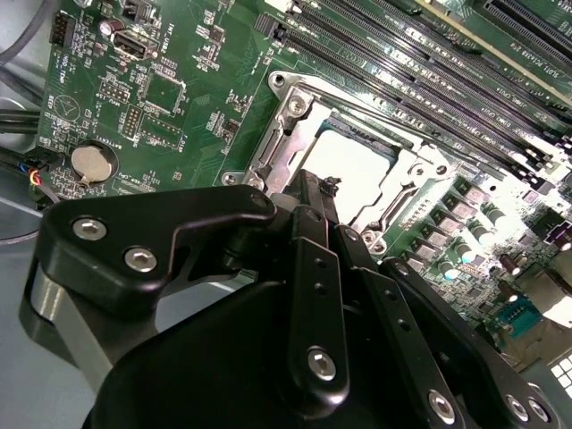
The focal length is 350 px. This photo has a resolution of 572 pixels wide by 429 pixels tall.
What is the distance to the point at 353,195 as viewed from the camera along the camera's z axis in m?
0.182

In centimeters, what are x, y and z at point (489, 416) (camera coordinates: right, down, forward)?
(4.5, 4.5, 7.7)

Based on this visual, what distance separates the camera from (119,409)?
0.050 m

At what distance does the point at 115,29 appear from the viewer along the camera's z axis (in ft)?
0.468

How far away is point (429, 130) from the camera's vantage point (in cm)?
17.2

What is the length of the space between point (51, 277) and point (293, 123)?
12.3cm

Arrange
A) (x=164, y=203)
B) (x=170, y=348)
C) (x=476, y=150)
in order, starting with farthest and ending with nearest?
1. (x=476, y=150)
2. (x=164, y=203)
3. (x=170, y=348)

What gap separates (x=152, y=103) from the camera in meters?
0.167

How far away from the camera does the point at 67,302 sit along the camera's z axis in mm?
67

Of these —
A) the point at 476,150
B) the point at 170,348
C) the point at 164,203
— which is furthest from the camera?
the point at 476,150

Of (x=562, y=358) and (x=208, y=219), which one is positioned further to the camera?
(x=562, y=358)

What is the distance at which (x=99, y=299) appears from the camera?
0.218 ft

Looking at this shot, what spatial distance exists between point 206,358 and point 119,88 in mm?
146

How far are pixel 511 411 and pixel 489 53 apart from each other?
14.0 centimetres

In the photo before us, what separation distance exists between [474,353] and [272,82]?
130 millimetres

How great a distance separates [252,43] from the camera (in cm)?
15.3

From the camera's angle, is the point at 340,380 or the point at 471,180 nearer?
the point at 340,380

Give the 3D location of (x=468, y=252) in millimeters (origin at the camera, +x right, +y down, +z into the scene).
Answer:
(104, 22, 198)

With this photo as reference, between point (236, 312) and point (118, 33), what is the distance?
0.415ft

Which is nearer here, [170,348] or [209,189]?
[170,348]

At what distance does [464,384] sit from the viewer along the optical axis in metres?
0.088

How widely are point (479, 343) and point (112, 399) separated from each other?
8.9 centimetres

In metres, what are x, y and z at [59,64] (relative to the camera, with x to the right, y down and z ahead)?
(-0.102, -0.067, 0.159)
